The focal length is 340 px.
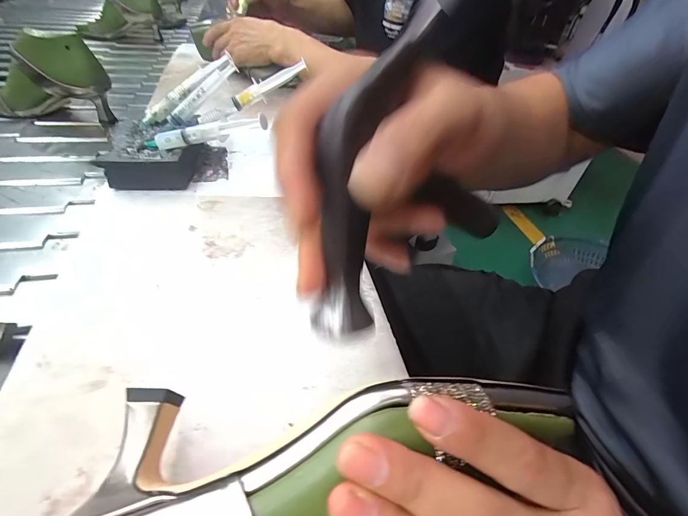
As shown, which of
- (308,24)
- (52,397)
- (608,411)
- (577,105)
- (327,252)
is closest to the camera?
(327,252)

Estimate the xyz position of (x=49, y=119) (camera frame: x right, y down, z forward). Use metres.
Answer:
(-0.507, -0.238, 0.591)

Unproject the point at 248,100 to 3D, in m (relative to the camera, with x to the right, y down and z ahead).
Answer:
(-0.109, -0.177, 0.388)

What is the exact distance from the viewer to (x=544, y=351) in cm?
37.0

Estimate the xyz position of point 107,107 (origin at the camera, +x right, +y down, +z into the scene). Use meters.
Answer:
(-0.393, -0.249, 0.569)

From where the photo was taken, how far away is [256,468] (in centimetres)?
13.8

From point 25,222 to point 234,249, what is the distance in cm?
28.3

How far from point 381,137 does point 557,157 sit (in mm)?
297

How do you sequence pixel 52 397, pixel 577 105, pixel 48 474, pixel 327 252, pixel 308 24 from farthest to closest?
pixel 308 24, pixel 577 105, pixel 52 397, pixel 48 474, pixel 327 252

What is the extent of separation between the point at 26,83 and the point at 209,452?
65.9 centimetres

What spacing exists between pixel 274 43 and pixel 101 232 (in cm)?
43.2

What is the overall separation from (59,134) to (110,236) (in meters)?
0.35

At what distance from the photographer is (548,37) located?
124.2 cm

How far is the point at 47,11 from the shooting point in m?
1.38

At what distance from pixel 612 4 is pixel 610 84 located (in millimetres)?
1298

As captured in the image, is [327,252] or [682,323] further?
[682,323]

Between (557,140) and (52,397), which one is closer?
(52,397)

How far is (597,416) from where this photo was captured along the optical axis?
0.847 feet

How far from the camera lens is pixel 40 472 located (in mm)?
178

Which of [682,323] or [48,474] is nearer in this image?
[48,474]

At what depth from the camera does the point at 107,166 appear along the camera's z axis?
34.4 cm

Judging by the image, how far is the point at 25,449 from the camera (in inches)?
7.22

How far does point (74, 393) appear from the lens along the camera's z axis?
207 millimetres
